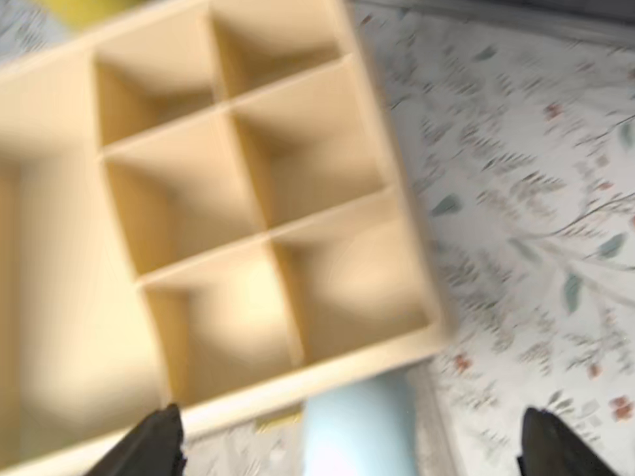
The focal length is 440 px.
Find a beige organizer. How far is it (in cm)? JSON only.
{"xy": [160, 232], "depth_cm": 20.3}
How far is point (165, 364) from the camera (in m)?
0.180
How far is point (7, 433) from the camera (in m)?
0.198
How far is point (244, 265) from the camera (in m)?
0.191
